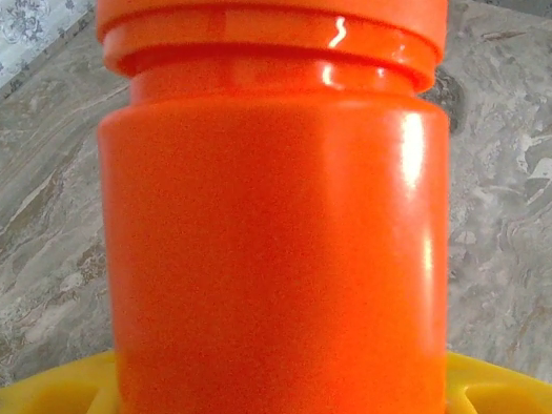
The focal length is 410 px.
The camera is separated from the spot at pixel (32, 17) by 44.0 cm.
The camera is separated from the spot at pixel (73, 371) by 7.2 cm.
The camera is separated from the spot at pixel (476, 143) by 37.3 cm.
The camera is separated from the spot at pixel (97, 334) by 28.8 cm.
